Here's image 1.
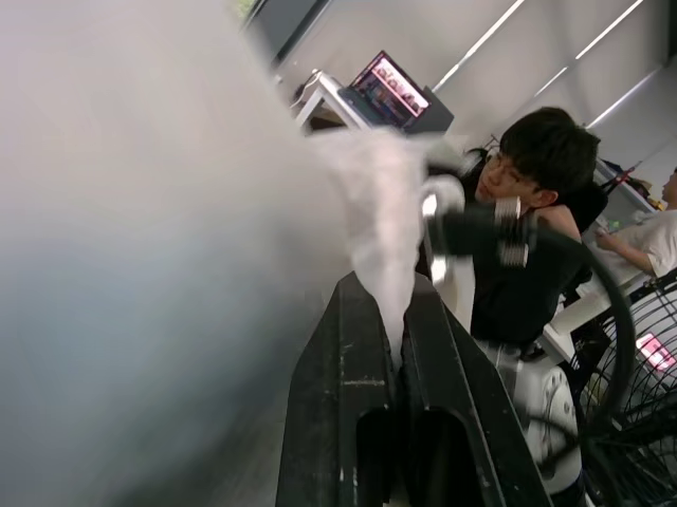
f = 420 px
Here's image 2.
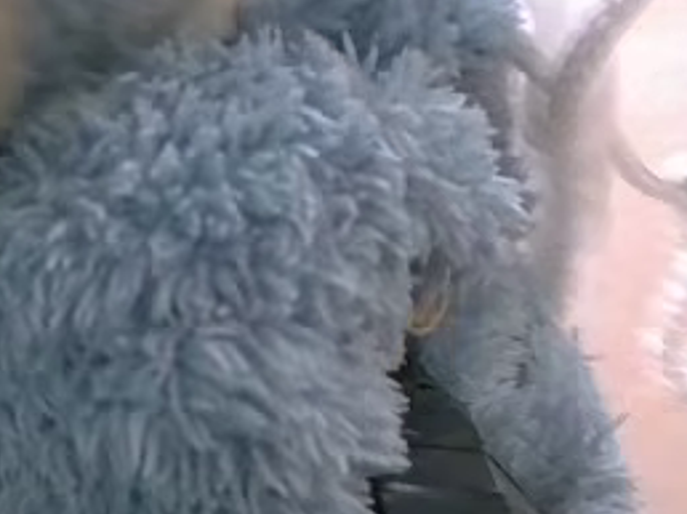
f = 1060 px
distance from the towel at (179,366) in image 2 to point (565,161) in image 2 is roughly 4.9 cm
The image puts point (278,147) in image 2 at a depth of 6.4 cm.
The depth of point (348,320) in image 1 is 7.1 cm.
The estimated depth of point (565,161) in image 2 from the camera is 9.5 cm.
